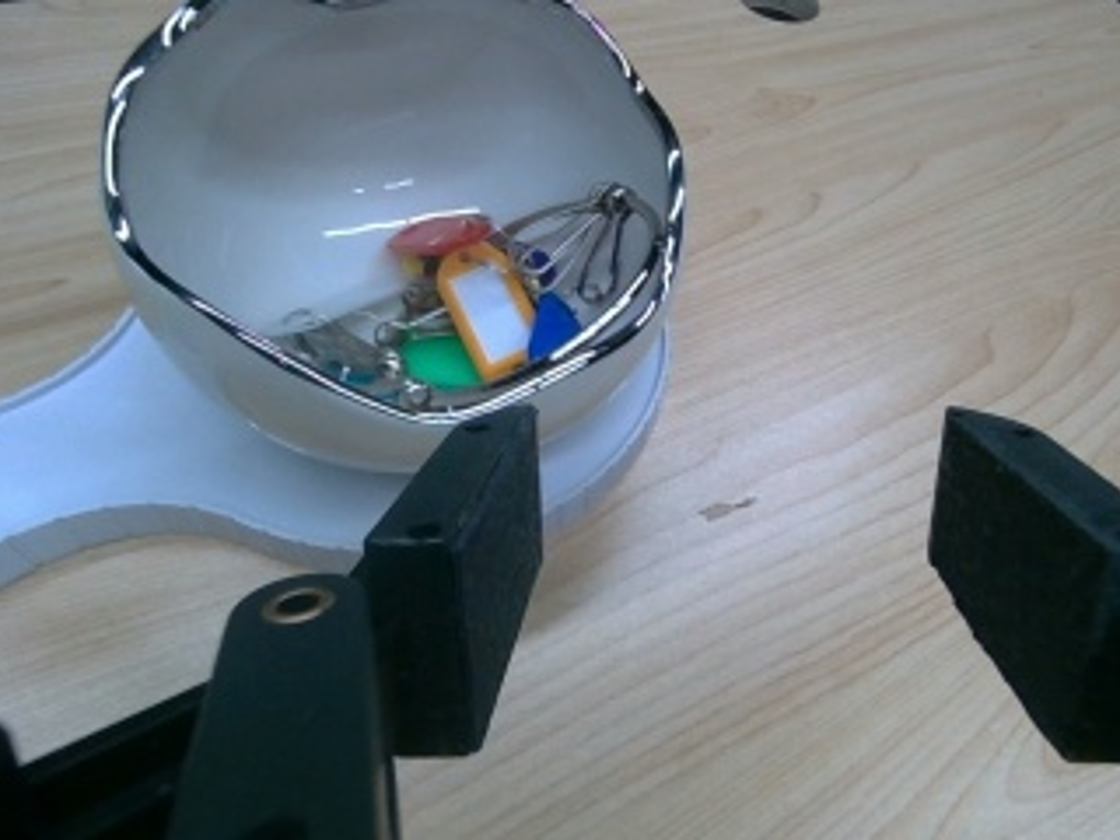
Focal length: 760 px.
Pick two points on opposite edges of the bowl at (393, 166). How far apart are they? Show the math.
True size ≈ 12.0 cm
Edge pixels: (113, 236), (680, 236)
Size in pixels = 680 - 113 = 567 px
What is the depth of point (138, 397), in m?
0.216
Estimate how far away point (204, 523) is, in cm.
20.5
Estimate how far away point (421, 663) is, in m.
0.072
